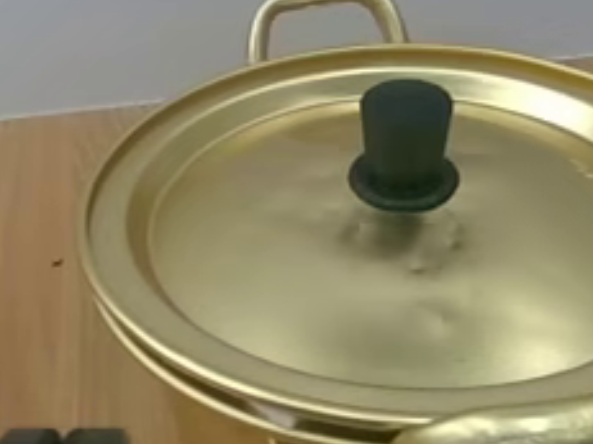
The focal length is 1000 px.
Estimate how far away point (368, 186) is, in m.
0.258
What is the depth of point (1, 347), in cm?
34.1
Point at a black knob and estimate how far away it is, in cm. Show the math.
Location: (401, 173)
Endpoints: (404, 80), (404, 211)
Size in pixels = 211 - 80 = 131 px
True size ≈ 3.3 cm
Distance from the camera = focal length · true size / size in pixels = 1000 · 3.3 / 131 = 25.2 cm
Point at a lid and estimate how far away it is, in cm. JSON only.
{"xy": [391, 234], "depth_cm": 24.6}
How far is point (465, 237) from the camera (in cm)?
24.4
